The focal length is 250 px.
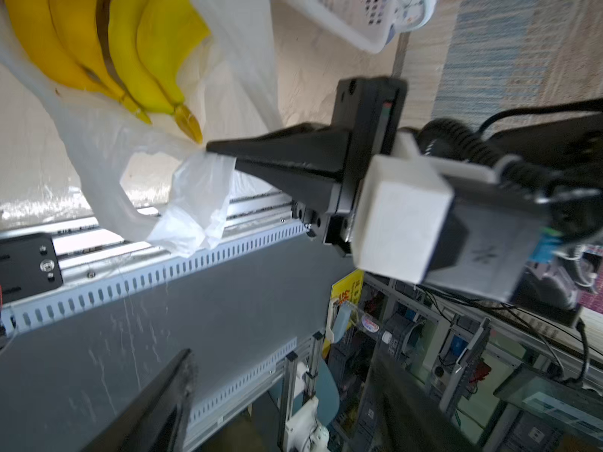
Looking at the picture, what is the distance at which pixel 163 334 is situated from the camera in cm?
43.2

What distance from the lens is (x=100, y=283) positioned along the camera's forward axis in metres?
0.337

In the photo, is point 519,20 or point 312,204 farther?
point 519,20

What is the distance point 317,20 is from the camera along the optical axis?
1.139 feet

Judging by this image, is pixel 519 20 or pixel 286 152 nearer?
pixel 286 152

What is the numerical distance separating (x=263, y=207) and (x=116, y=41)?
319 millimetres

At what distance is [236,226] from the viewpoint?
1.545 feet

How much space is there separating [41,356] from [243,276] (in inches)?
12.12

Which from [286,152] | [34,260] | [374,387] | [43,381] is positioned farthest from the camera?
[43,381]

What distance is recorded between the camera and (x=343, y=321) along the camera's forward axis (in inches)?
33.00

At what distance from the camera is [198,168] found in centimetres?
14.2

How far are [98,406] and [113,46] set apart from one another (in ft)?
1.580

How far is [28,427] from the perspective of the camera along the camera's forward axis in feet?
1.074

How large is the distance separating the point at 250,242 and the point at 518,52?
2.285ft

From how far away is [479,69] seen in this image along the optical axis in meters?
0.622

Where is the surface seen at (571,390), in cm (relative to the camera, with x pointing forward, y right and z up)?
(55.7, 54.5, -31.1)

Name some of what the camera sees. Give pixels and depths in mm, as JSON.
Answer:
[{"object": "crumpled handle strip", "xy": [195, 203], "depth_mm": 143}]

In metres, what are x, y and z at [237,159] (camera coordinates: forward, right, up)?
(0.144, -0.038, 0.036)
